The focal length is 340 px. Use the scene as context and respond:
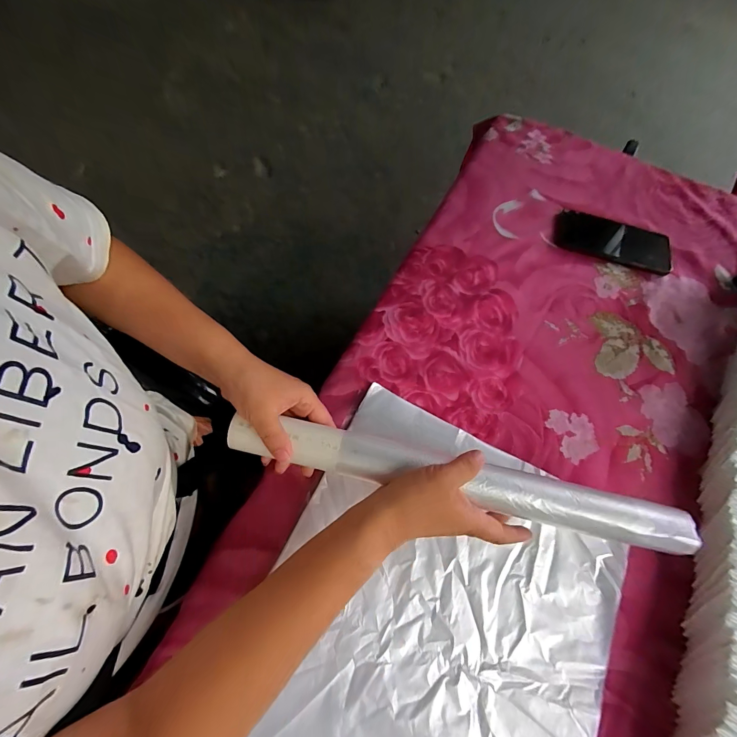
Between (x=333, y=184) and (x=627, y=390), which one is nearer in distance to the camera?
(x=627, y=390)

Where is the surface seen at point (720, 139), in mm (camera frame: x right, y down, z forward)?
(1677, -1090, 1605)

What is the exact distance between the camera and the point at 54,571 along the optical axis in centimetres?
17.1

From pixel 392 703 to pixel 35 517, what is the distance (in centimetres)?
30.4

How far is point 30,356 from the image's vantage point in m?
0.17

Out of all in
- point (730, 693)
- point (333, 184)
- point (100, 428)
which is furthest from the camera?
point (333, 184)

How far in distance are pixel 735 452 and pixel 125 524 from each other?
55.9 cm

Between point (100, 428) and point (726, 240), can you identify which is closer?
point (100, 428)

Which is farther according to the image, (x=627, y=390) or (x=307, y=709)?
(x=627, y=390)

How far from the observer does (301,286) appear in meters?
1.18

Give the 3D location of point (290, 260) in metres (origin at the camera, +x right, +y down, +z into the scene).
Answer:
(-0.271, -0.377, 1.176)

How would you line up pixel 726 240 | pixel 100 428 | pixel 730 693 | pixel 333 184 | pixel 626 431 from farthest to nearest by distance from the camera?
pixel 333 184, pixel 726 240, pixel 626 431, pixel 730 693, pixel 100 428

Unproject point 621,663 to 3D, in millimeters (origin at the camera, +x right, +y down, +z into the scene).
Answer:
(233, 271, 310)

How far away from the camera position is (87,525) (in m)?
0.20

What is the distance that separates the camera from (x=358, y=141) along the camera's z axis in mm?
1422

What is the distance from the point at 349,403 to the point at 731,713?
1.328ft

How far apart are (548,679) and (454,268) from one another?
45.0 cm

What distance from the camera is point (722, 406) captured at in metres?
0.40

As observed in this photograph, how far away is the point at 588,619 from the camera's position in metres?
0.32

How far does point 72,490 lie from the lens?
192mm

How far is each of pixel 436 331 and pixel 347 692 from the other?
37.0 centimetres

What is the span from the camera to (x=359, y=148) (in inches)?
56.97

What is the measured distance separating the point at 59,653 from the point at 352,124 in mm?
1664
